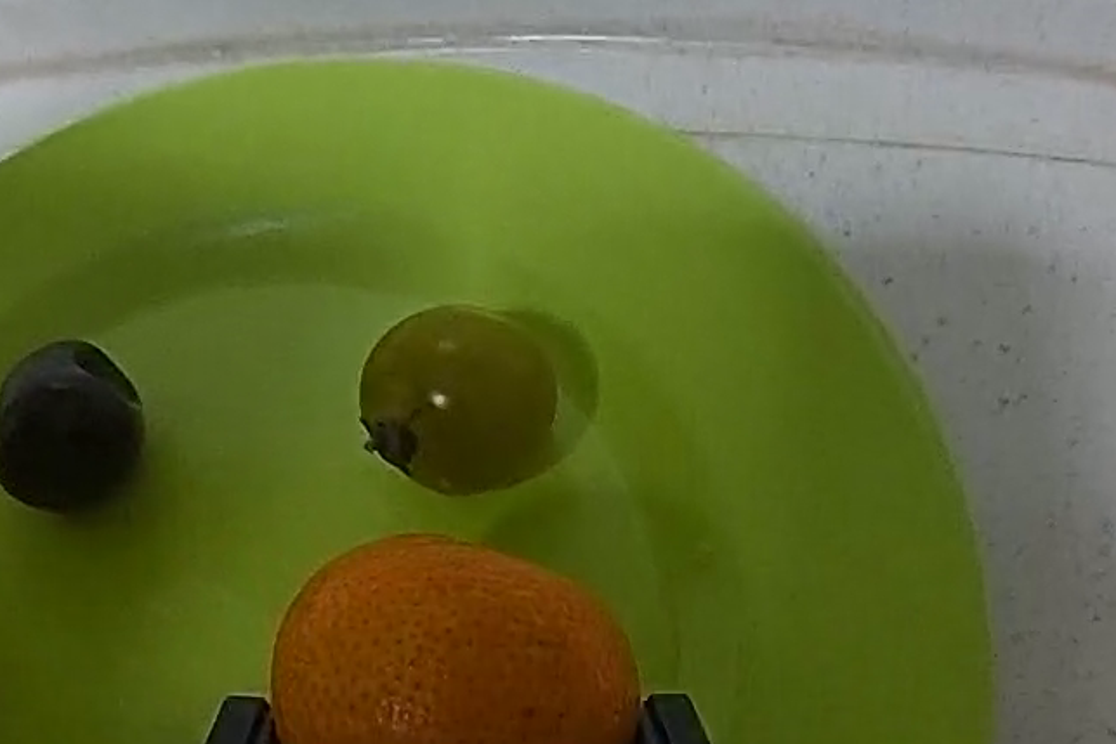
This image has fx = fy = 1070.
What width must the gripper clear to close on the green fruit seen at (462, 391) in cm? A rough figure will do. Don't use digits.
three centimetres
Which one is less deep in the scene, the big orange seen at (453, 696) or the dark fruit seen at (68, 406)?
the big orange
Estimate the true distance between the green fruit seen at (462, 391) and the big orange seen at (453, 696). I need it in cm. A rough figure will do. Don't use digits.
six centimetres
